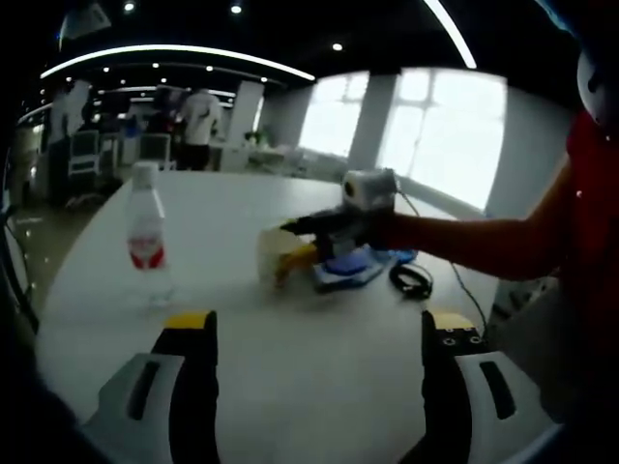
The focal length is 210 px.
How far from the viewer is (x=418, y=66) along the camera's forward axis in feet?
6.89

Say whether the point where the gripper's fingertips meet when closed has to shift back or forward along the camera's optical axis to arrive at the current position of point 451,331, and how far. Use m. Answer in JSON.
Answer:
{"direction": "back", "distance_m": 0.048}

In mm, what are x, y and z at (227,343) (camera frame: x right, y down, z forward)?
(-101, 133, 188)

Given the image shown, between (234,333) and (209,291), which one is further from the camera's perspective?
(209,291)

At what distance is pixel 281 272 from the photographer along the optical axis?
0.892ft

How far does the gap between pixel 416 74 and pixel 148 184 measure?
3.43 meters

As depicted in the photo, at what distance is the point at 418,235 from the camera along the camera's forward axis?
28.5cm

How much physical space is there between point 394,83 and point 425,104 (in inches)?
27.98

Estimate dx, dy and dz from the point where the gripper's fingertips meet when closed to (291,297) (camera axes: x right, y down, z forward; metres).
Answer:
(-0.036, 0.056, 0.170)

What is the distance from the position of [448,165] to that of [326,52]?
3.18 meters

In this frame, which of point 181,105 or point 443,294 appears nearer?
point 443,294

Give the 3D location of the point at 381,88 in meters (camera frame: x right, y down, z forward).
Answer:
(1.055, -2.271, 2.705)

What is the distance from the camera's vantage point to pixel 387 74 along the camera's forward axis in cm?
256.7

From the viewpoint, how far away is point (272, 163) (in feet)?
10.46

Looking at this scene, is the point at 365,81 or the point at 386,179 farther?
the point at 365,81

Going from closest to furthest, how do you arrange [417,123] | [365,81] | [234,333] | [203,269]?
[234,333] → [203,269] → [417,123] → [365,81]

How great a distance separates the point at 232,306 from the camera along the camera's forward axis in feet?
0.80

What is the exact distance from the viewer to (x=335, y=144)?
3675mm

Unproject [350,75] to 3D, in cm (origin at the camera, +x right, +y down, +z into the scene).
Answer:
(65.2, -296.1, 321.0)

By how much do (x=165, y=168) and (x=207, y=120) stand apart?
2.601 ft

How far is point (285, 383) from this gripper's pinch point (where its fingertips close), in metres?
0.12

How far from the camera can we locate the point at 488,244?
8.26 inches

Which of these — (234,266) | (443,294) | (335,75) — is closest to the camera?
(234,266)

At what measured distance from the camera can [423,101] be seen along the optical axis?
7.235 ft

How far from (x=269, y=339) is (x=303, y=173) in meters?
2.82

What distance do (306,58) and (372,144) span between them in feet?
8.83

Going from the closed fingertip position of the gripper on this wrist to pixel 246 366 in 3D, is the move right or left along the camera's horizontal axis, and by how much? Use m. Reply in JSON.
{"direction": "left", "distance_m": 0.072}
